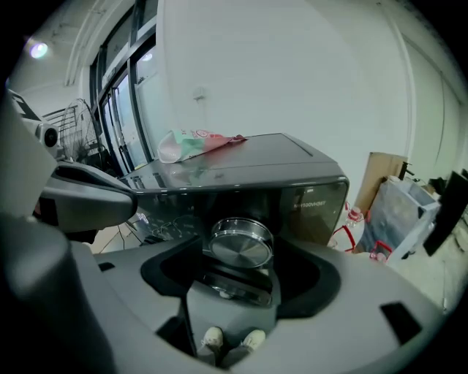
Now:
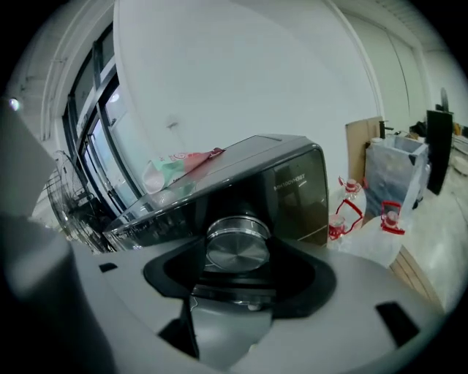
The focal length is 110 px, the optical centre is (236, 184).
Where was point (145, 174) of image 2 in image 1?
[162, 143]
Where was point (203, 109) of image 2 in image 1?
[235, 90]
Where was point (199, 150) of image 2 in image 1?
[221, 133]
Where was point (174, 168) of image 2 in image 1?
[193, 144]
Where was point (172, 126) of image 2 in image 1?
[199, 99]
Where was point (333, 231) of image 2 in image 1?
hidden
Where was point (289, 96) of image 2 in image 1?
[325, 104]
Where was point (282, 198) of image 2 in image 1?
[297, 215]
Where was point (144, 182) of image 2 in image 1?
[159, 149]
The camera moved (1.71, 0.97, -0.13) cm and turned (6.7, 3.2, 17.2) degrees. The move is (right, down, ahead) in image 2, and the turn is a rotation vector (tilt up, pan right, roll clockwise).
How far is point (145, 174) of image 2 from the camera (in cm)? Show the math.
In image 1: (162, 143)
Lens distortion: too large to triangulate
Estimated depth ≈ 24.4 cm
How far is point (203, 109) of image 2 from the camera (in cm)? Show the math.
In image 1: (235, 90)
Lens distortion: too large to triangulate
Estimated depth ≈ 68.4 cm
